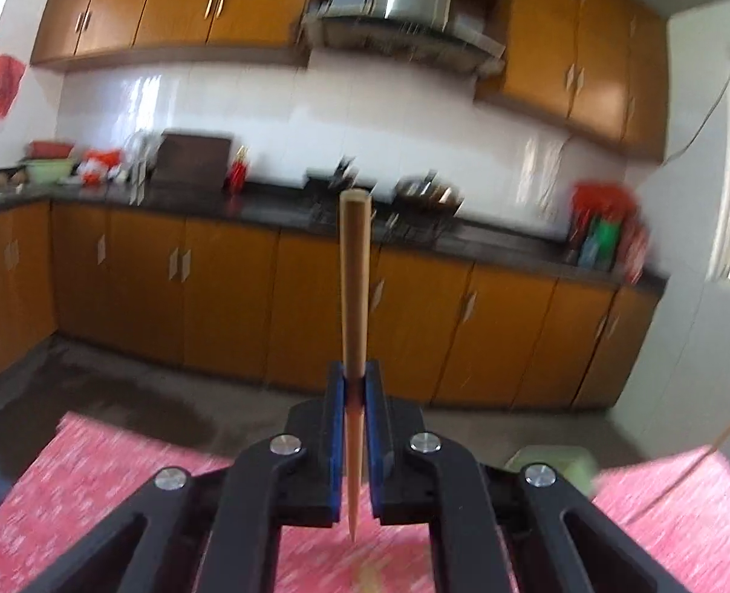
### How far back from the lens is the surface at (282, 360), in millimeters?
1502

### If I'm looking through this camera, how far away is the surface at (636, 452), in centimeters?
143.9

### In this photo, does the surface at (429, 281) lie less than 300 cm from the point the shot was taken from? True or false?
true

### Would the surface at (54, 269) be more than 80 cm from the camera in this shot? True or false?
true

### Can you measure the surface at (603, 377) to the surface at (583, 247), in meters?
0.703

